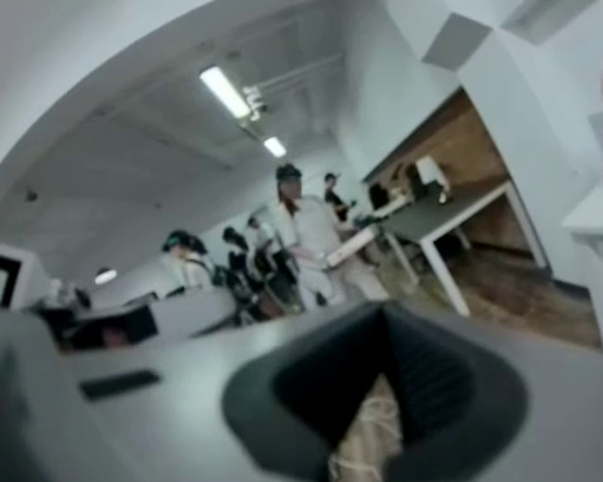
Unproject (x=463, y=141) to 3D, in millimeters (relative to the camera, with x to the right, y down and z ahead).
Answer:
(1219, -738, 1536)

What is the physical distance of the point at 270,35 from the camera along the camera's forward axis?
2.448 metres

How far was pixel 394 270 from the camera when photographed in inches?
132.17

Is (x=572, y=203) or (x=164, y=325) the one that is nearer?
(x=164, y=325)

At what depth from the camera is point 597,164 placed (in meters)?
0.559

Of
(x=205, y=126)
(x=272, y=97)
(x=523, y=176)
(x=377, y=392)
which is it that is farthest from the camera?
(x=205, y=126)

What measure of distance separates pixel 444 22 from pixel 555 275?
60.59 inches

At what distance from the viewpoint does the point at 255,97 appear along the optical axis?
9.446 ft

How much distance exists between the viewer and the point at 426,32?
0.814m

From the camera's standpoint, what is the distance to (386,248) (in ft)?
15.055

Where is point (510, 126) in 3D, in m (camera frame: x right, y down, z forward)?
(0.965, -0.512, 0.819)

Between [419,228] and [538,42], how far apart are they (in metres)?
1.267

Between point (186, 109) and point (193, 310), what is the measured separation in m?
4.164

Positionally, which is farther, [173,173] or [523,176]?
[173,173]

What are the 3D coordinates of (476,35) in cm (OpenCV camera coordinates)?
(71.4, -87.9, 66.3)

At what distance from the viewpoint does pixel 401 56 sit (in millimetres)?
1455

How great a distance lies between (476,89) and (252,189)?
637.8cm

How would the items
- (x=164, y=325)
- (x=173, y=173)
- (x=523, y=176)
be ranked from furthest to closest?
(x=173, y=173) > (x=523, y=176) > (x=164, y=325)

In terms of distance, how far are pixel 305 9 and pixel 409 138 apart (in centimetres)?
184.2

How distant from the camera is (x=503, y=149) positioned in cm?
95.3

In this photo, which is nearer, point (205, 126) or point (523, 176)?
point (523, 176)

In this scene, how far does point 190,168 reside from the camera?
5701mm

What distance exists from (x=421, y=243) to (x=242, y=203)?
20.045 ft
